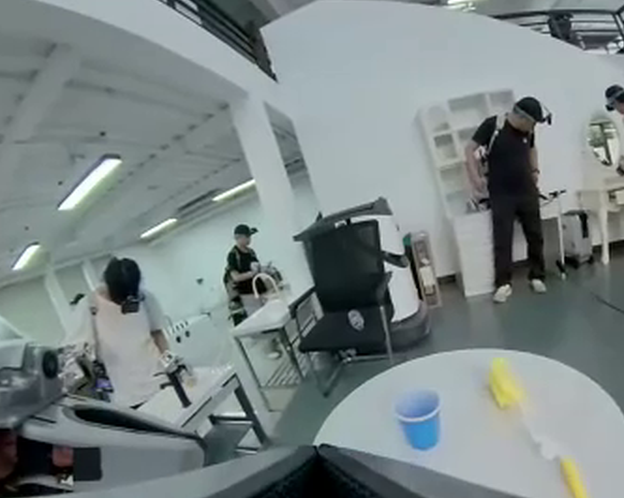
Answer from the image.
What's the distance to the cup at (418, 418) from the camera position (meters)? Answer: The depth is 0.316 m.
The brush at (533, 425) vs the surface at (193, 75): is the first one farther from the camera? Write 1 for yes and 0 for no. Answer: 0
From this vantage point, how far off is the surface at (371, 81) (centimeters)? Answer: Around 286.1 cm.
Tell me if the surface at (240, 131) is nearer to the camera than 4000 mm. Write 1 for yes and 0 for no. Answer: 1
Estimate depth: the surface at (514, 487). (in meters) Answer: The surface at (514, 487) sits about 0.216 m away.
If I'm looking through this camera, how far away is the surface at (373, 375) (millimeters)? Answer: 1687 mm, roughly.
